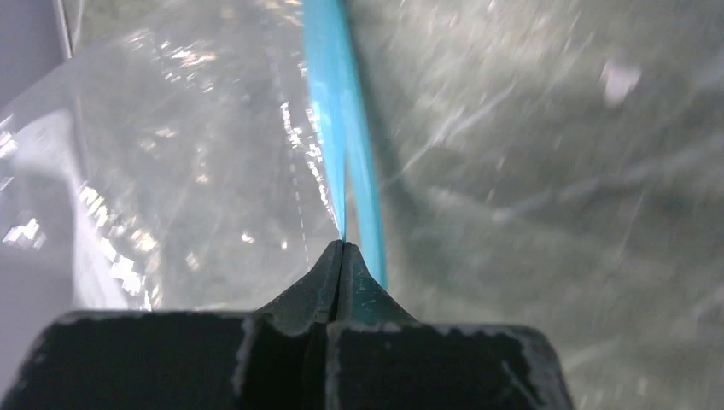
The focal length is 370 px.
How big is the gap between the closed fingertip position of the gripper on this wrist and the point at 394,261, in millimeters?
62

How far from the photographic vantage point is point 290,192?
220mm

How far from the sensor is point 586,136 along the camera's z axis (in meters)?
0.138

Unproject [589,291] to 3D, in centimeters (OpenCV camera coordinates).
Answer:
(10.0, 3.7, 16.0)

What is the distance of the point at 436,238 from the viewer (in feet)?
0.610

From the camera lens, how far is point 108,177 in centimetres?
29.9

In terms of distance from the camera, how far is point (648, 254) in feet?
0.471

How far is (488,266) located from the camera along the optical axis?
0.585ft

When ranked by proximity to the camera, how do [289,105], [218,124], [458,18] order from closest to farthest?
[458,18]
[289,105]
[218,124]

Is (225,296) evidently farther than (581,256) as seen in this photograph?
Yes

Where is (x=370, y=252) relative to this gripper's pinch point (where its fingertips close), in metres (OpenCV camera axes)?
(0.011, 0.007, 0.049)

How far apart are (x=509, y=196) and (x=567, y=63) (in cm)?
5.6

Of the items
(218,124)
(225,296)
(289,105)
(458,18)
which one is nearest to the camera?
(458,18)

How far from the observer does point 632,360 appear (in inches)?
6.44

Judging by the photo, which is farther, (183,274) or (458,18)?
(183,274)

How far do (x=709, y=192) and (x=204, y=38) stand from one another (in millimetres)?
239

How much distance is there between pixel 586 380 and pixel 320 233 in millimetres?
157

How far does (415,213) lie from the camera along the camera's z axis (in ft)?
0.610

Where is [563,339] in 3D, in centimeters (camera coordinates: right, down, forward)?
(9.7, 6.3, 17.5)

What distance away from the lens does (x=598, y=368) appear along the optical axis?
17.3cm

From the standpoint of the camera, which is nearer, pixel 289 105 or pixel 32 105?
pixel 289 105

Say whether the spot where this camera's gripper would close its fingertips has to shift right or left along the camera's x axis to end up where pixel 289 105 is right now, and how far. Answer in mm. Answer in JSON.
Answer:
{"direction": "left", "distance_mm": 32}

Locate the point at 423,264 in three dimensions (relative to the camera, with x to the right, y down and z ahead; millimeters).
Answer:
(33, 30, 196)

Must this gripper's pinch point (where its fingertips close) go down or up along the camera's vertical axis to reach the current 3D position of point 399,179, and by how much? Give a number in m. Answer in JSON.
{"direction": "up", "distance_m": 0.031}

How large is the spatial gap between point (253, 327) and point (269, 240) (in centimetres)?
21.8

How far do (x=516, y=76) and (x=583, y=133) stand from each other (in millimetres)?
33

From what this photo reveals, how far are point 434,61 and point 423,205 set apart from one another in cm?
6.6
